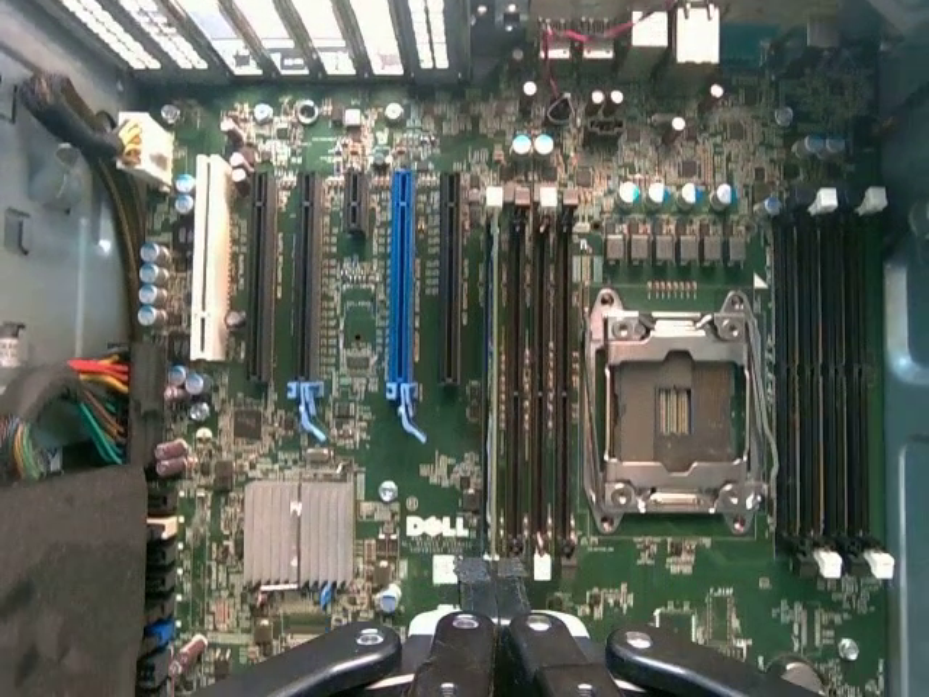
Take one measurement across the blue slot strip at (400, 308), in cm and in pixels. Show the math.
Real span ≈ 10.9 cm
Opposite edges: (394, 173), (406, 431)
Span in pixels = √((406 − 394)² + (431 − 173)²) = 258 px
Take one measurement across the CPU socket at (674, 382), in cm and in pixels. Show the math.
Real span ≈ 8.5 cm
Opposite edges: (674, 312), (674, 513)
Span in pixels = 513 − 312 = 201 px
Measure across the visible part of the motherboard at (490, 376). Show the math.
Real span ≈ 30.6 cm
Opposite edges: (169, 379), (879, 373)
Span in pixels = √((879 − 169)² + (379 − 373)²) = 710 px
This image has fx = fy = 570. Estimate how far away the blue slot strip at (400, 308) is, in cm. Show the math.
Depth = focal length × real span / span in pixels = 570 × 10.9 / 258 = 24.1 cm
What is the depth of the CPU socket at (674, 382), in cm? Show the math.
Depth = focal length × real span / span in pixels = 570 × 8.5 / 201 = 24.1 cm
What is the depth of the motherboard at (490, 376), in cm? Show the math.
Depth = focal length × real span / span in pixels = 570 × 30.6 / 710 = 24.6 cm
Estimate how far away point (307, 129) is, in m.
0.255
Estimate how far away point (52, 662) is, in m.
0.175
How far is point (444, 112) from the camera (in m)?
0.254
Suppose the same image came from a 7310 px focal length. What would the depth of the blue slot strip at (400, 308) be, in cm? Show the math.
Depth = focal length × real span / span in pixels = 7310 × 10.9 / 258 = 308.8 cm
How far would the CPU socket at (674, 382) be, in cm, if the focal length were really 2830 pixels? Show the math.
Depth = focal length × real span / span in pixels = 2830 × 8.5 / 201 = 119.7 cm
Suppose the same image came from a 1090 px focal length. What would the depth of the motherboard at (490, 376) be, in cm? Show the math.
Depth = focal length × real span / span in pixels = 1090 × 30.6 / 710 = 47.0 cm
